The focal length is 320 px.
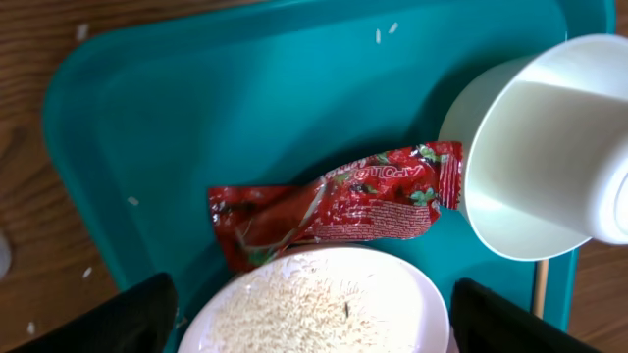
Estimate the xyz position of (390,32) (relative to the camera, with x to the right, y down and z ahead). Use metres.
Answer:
(0.040, -0.078, 0.171)

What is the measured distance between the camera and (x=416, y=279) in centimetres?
21.2

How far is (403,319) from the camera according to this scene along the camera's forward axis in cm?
23.2

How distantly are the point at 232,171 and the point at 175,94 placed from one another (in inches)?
1.94

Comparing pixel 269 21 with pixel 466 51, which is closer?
pixel 269 21

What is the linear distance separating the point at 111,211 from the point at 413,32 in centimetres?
18.8

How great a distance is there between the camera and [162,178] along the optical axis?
0.571 ft

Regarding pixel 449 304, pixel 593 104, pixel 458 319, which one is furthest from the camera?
pixel 449 304

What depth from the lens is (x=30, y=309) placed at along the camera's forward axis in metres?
0.187

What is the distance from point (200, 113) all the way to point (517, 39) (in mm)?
187

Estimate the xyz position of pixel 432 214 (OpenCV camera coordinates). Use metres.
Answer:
(0.059, 0.019, 0.160)

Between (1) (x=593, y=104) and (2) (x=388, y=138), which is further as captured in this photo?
(2) (x=388, y=138)

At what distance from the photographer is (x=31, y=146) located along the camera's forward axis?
159mm

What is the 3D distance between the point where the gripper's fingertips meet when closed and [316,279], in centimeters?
11.8

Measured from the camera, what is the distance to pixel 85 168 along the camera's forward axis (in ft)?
0.510

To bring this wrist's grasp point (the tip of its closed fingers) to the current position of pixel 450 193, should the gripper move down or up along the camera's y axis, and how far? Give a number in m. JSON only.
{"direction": "up", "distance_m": 0.026}

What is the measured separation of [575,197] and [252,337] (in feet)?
0.646

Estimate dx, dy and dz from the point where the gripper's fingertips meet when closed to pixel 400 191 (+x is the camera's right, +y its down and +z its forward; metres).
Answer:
(0.045, -0.026, 0.070)

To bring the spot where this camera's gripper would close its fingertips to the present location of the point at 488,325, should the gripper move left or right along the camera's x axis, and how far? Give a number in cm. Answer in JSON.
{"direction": "right", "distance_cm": 4.2}

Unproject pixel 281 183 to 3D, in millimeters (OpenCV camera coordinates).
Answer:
(-20, 4, 189)

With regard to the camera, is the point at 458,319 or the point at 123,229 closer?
the point at 458,319

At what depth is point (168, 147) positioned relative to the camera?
6.65 inches

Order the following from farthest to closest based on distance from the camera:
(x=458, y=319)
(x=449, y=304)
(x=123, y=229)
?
(x=449, y=304) → (x=123, y=229) → (x=458, y=319)

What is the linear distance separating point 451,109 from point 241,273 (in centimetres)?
15.2

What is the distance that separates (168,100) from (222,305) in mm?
126

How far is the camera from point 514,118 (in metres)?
0.148

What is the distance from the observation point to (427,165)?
0.504 ft
